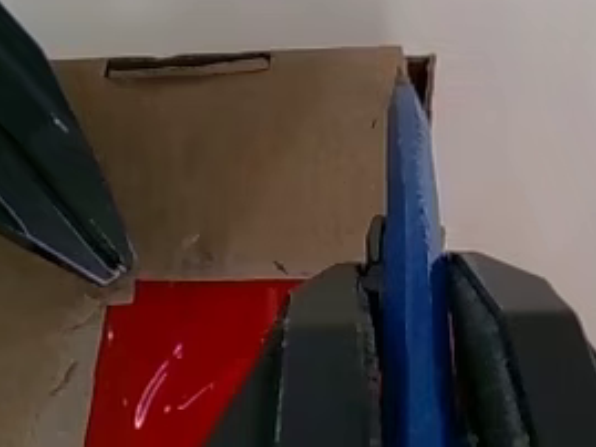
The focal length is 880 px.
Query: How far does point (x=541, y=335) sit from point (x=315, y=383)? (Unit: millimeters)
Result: 19
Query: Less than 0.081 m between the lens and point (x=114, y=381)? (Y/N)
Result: N
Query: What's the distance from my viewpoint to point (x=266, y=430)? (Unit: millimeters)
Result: 68
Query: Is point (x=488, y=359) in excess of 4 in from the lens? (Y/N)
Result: N
